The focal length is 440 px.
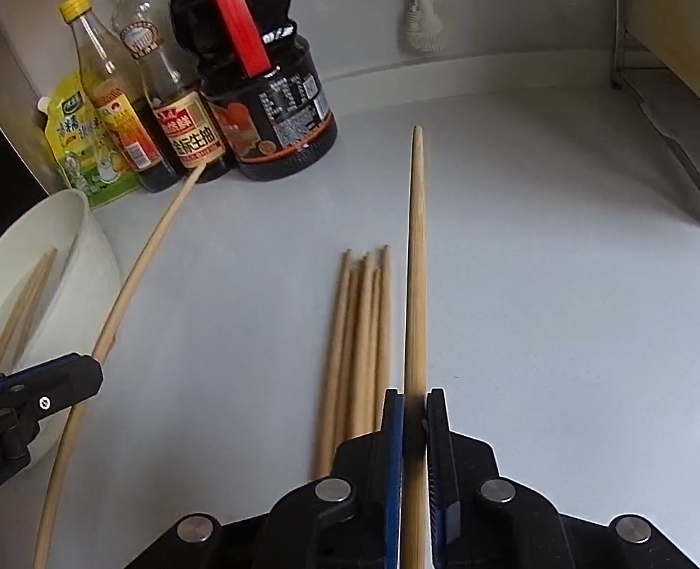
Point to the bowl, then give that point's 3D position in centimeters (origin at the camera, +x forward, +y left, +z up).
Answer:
(84,262), at (28.9, 20.5, 1.9)

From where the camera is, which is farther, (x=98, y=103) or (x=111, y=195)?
(x=111, y=195)

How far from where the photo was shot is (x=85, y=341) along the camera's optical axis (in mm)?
284

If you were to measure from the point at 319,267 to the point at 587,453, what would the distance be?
0.207 metres

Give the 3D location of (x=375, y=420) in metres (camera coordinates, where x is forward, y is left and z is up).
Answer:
(0.217, -0.012, -0.070)

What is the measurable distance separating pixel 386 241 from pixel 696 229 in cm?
22.1

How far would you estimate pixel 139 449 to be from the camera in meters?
0.254

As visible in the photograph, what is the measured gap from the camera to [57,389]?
0.487 feet

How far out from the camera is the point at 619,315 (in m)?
0.211

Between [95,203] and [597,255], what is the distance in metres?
0.564

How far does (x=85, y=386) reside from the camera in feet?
0.550

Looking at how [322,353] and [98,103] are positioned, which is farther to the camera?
[98,103]

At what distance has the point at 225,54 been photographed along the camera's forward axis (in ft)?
1.024

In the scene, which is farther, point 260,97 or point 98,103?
point 98,103

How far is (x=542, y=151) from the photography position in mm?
314

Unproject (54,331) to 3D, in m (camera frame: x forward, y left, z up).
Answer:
(0.251, 0.208, -0.029)

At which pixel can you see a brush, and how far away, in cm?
(420, 15), 33.7 cm

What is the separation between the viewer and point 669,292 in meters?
0.208

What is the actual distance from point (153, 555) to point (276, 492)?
165 millimetres
